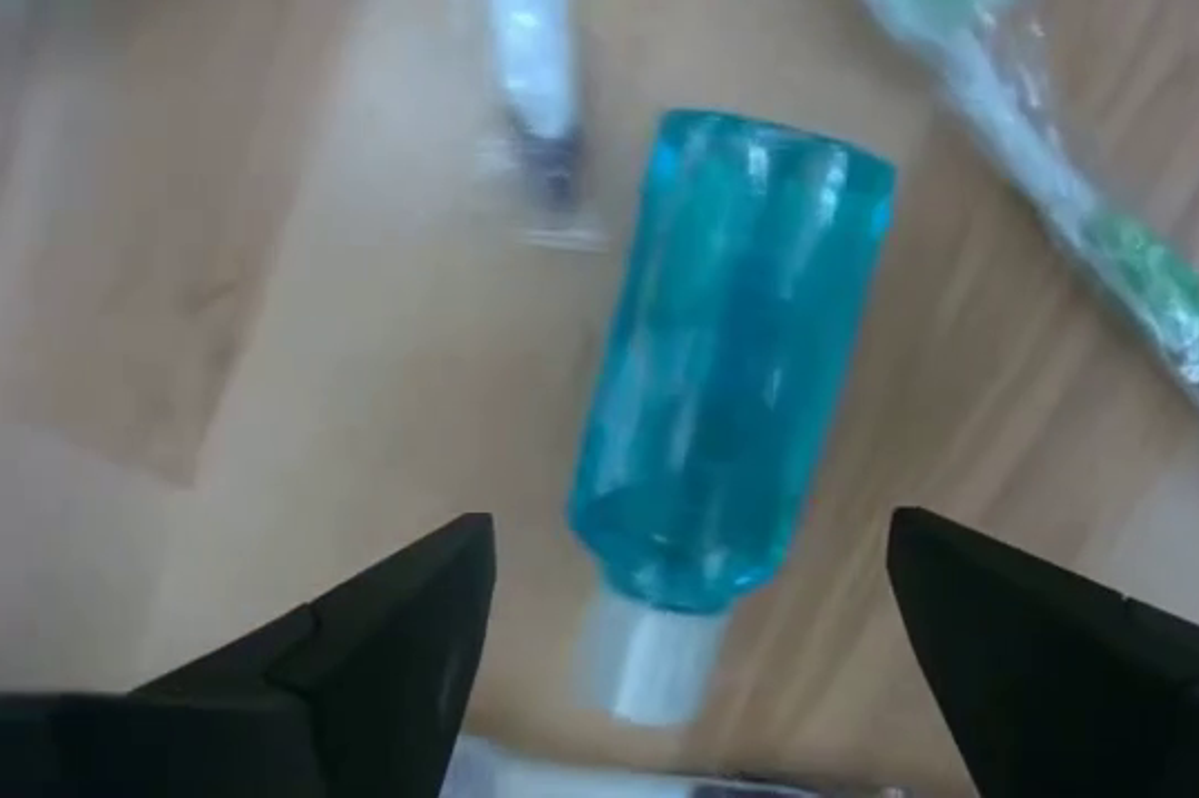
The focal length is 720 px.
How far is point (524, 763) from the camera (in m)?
0.135
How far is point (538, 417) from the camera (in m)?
0.121
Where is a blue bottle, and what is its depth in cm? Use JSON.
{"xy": [732, 362], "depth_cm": 9.9}
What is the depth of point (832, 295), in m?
0.099
